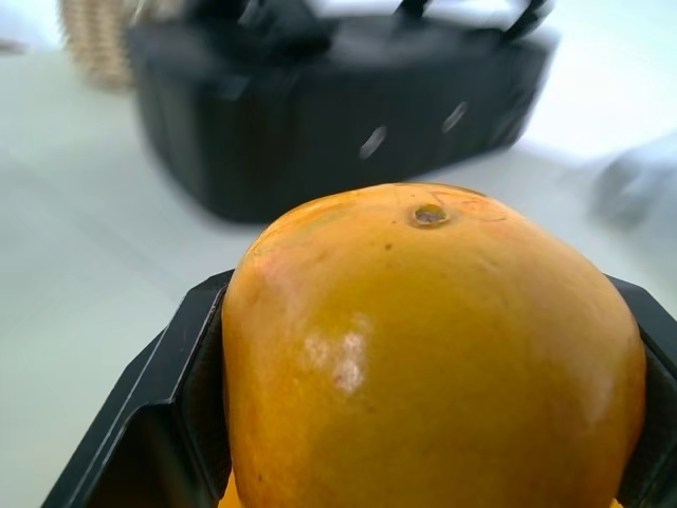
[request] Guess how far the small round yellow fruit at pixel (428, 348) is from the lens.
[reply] 5.4 centimetres.
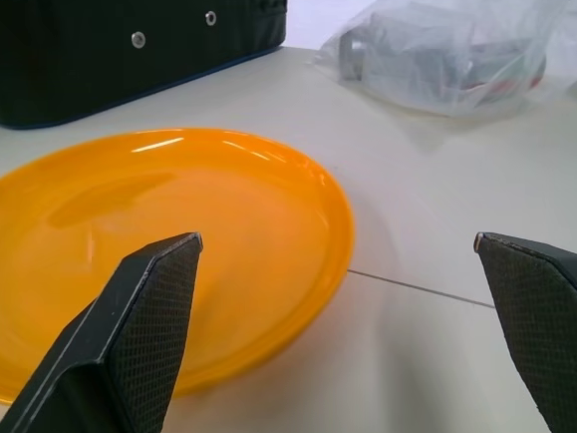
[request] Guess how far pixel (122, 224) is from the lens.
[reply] 21.6 centimetres.
